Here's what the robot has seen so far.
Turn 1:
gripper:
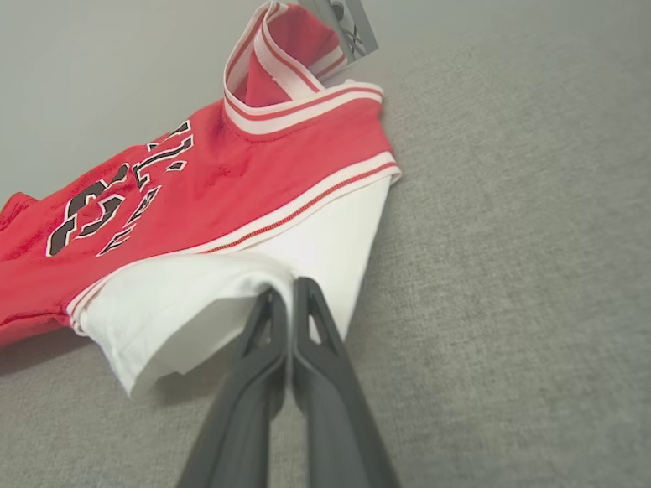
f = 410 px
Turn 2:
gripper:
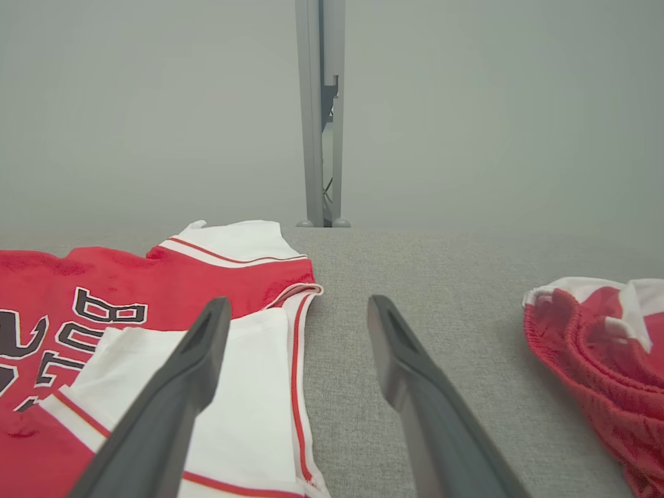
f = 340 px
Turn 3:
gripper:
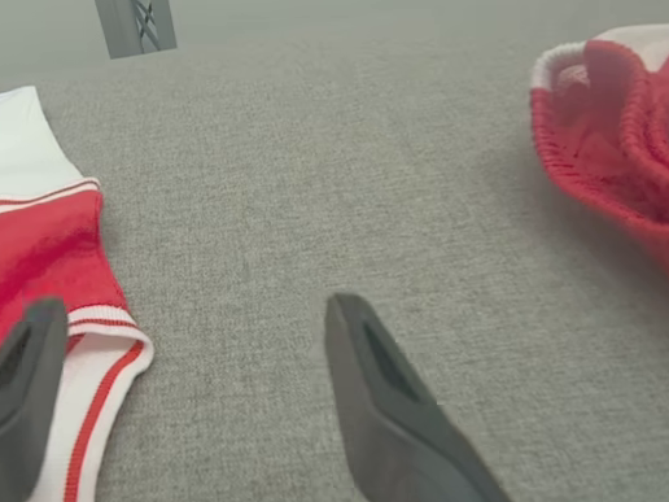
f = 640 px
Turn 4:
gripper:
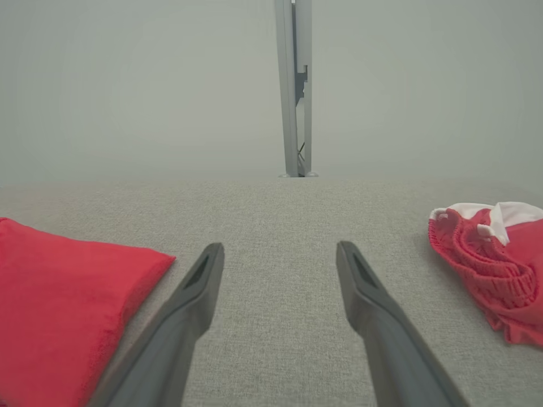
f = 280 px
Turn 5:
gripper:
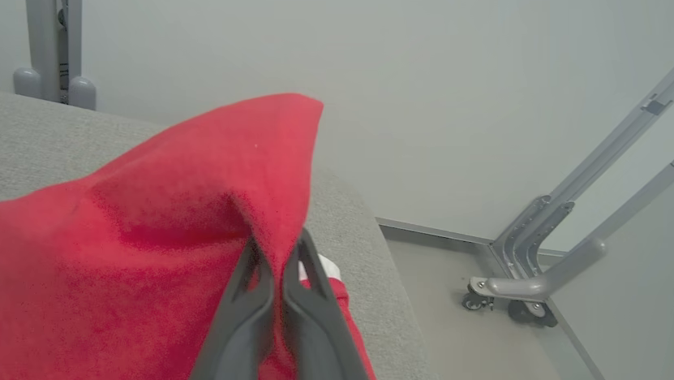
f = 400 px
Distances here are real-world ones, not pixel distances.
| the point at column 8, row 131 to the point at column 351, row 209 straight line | 31.0 cm. |
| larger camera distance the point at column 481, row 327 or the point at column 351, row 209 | The point at column 481, row 327. |
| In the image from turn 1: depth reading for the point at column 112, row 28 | 55.9 cm. |
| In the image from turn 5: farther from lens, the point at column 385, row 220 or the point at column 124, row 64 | The point at column 385, row 220. |
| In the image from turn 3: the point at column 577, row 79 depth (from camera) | 20.3 cm. |
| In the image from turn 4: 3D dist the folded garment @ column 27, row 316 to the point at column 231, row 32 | 63.4 cm. |
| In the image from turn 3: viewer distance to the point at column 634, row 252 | 20.1 cm. |
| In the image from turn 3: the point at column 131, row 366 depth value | 15.9 cm. |
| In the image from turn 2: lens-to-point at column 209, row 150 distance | 65.5 cm. |
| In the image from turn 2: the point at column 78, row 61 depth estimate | 57.5 cm. |
